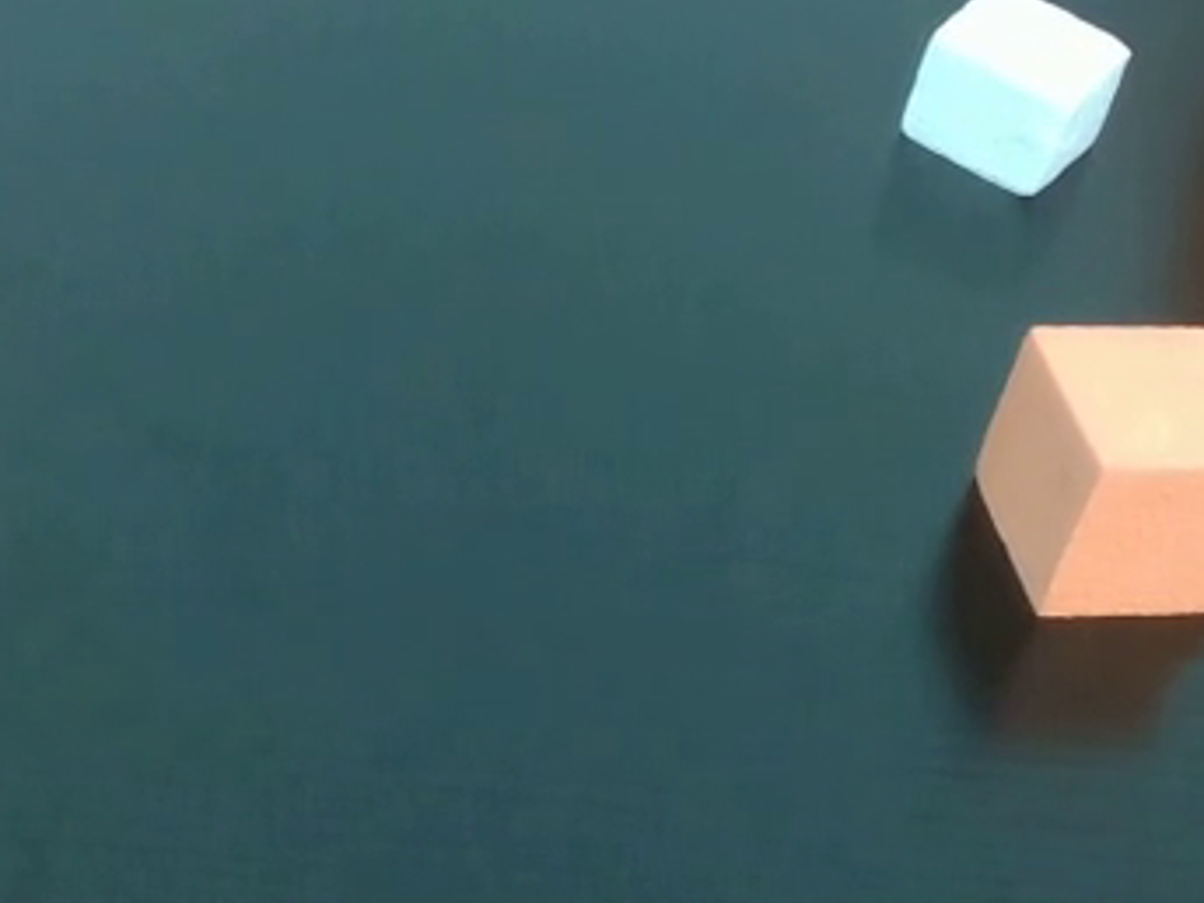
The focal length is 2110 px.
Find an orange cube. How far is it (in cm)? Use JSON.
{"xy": [1132, 449], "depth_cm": 35.8}
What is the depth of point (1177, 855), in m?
0.343
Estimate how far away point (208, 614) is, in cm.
34.5
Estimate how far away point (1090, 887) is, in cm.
33.4
